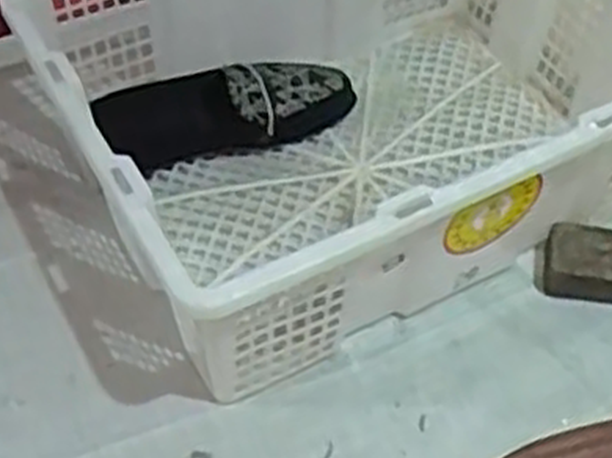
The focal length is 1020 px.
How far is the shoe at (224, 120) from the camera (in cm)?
88.4
